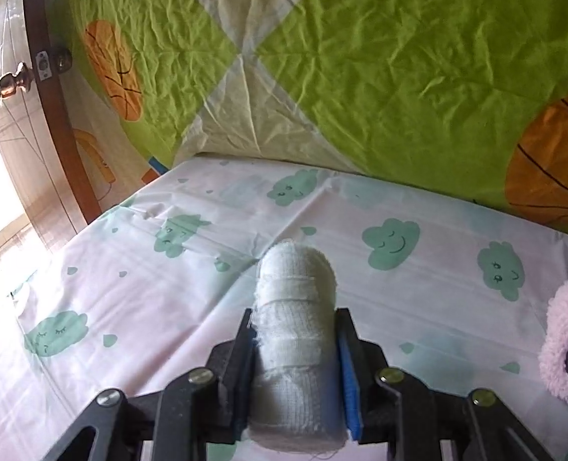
<question>How far apart, point to point, are the white cloth at (185, 299) and the crumpled sheet at (406, 48) in cm?</question>
<answer>24.6 centimetres</answer>
<question>Please compute the straight-line distance between the spot at pixel (469, 125) and the single white gauze roll at (296, 324). Report lengths in cm.</question>
<answer>20.8 centimetres</answer>
<question>Which is nearer to the camera, would you say: the crumpled sheet at (406, 48) or the spot at pixel (262, 68)?</question>
<answer>The crumpled sheet at (406, 48)</answer>
<question>Any idea how far the spot at pixel (262, 68) is from the spot at pixel (255, 102) in cm?</question>
<answer>3.9 centimetres</answer>
<question>What is the distance between the spot at pixel (448, 30) and the spot at pixel (468, 379), measured point to point in cm?</question>
<answer>23.1 centimetres</answer>
<question>Camera-wise, the spot at pixel (255, 102) or the single white gauze roll at (296, 324), which is closer?</question>
<answer>The single white gauze roll at (296, 324)</answer>
<question>depth from camera for the spot at pixel (448, 30)
Report lengths in cm.</question>
<answer>16.2 centimetres</answer>
<question>What's the camera's distance to the white cloth at (185, 299) in cm?</question>
<answer>20.5 centimetres</answer>
